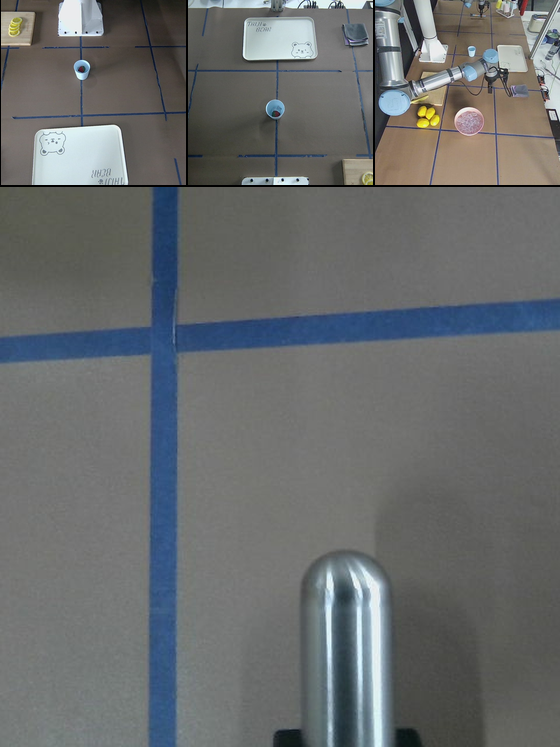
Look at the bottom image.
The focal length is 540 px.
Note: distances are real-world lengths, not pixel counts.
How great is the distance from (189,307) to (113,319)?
0.028 m

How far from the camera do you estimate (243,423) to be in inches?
7.16

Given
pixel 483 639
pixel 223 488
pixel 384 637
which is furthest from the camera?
pixel 223 488

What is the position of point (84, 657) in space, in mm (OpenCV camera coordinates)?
(-67, 66, 190)

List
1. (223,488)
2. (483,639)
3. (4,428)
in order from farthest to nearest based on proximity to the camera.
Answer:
(4,428) > (223,488) > (483,639)

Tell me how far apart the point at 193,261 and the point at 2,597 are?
0.448 feet

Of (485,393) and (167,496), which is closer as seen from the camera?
(485,393)

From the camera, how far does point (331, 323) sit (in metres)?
0.177

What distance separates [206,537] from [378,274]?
10.3cm

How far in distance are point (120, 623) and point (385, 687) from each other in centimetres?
9.6

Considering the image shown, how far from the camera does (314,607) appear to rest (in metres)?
0.144

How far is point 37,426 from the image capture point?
200 mm

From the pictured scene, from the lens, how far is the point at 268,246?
0.601ft

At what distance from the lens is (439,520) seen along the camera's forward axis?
0.543 feet

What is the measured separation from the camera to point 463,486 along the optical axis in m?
0.164

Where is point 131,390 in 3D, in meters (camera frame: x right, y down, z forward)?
(-0.052, -0.027, 0.192)

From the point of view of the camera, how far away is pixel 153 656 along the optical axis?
18.4 centimetres

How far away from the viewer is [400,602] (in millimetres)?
167

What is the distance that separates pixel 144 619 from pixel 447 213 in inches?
6.53

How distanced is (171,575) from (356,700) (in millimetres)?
78

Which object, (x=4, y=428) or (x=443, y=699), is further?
(x=4, y=428)

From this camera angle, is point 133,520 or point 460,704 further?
point 133,520

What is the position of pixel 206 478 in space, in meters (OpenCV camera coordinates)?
(-0.025, 0.004, 0.184)
